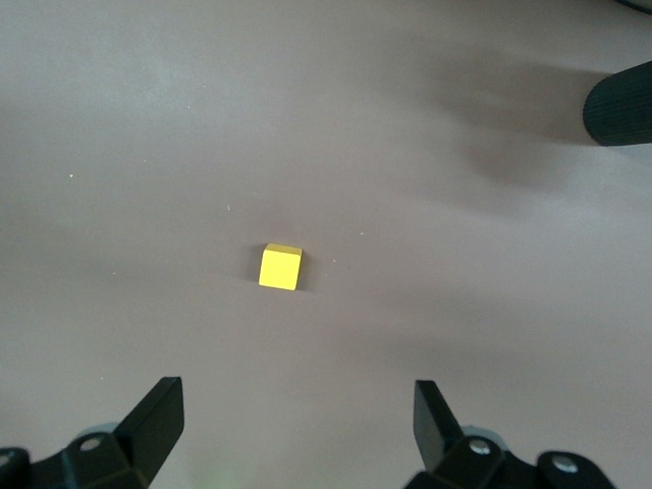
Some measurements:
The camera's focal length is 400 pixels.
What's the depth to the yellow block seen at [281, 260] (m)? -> Approx. 0.526 meters.
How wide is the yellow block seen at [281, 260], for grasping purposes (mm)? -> Approx. 49 millimeters.
